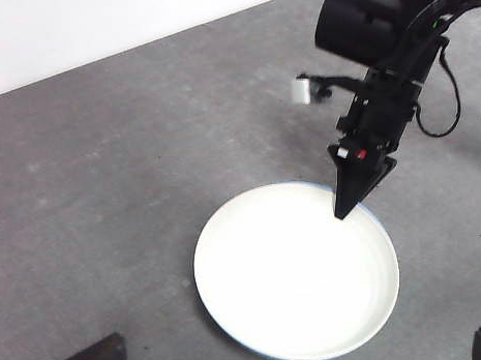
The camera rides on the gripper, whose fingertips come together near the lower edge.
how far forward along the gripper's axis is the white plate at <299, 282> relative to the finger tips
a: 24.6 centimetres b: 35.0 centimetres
b
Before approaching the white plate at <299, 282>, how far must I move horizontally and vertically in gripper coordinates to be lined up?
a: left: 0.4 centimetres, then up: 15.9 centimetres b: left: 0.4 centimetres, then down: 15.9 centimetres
b
